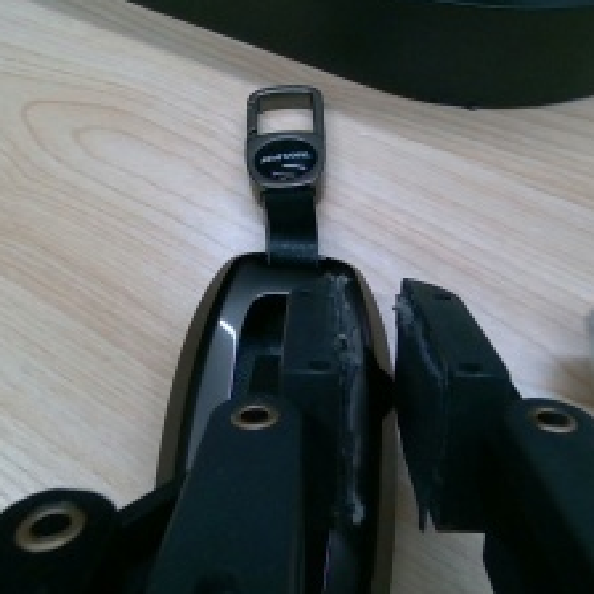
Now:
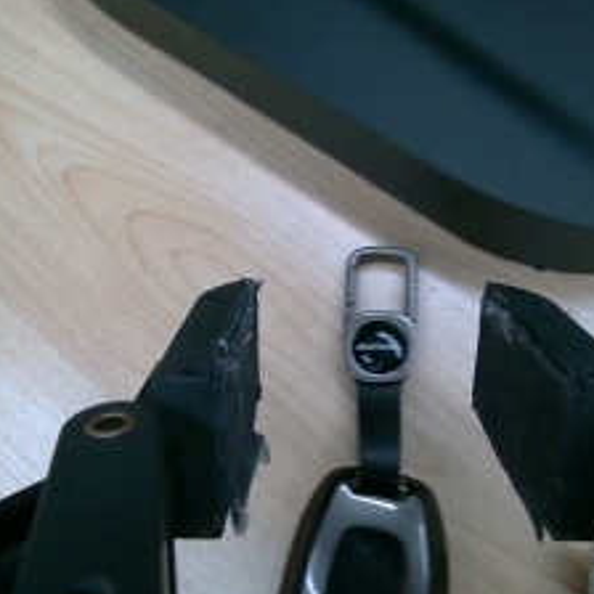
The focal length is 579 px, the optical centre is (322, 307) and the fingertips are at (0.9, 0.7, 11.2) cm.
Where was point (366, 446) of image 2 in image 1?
[275, 240]
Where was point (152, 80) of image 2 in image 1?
[55, 0]
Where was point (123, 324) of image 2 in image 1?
[13, 198]
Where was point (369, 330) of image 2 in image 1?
[273, 147]
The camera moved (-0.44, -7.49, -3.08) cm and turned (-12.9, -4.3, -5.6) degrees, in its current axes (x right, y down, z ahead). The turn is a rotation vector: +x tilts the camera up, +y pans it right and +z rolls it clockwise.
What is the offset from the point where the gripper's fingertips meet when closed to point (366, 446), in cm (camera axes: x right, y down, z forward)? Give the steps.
Same point in image 1: (275, 240)
Lens distortion: small
With the camera's turn undone = (275, 240) rotated by (12.9, 4.3, 5.6) degrees = (331, 100)
Disparity in y = 100 - 446 = -346 px
Pixels from centre = 100 - 307 = -207 px
Depth = (focal length * move down - pixels from centre * move ahead) / disparity = (579 * (-7.49) - (-207) * (-3.08)) / (-346) = (-4336.71 - 637.56) / (-346) = -4974.27 / (-346) = 14.4 cm
Right of the camera = (x - centre x) * depth / focal length = (366 - 322) * 14.4 / 579 = 1.1 cm
Down from the camera = (y - centre y) * depth / focal length = (446 - 307) * 14.4 / 579 = 3.5 cm
Offset = (right, down, depth) - fingertips = (1.1, 3.5, 14.4) - (0.9, 0.7, 11.2) = (0.2, 2.8, 3.2) cm
If I closed now, would that point be between the fingertips? no
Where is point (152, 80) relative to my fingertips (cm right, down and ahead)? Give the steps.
Same point in image 1: (55, 0)
Lens distortion: small
With the camera's turn undone = (55, 0) rotated by (12.9, 4.3, 5.6) degrees = (108, -207)
Disparity in y = -207 - 80 = -287 px
Pixels from centre = -207 - 307 = -514 px
Depth = (focal length * move down - pixels from centre * move ahead) / disparity = (579 * (-7.49) - (-514) * (-3.08)) / (-287) = (-4336.71 - 1583.12) / (-287) = -5919.83 / (-287) = 20.6 cm
Right of the camera = (x - centre x) * depth / focal length = (152 - 322) * 20.6 / 579 = -6.0 cm
Down from the camera = (y - centre y) * depth / focal length = (80 - 307) * 20.6 / 579 = -8.1 cm
Offset = (right, down, depth) - fingertips = (-6.0, -8.1, 20.6) - (0.9, 0.7, 11.2) = (-6.9, -8.8, 9.4) cm
If I closed now, would that point be between the fingertips? no
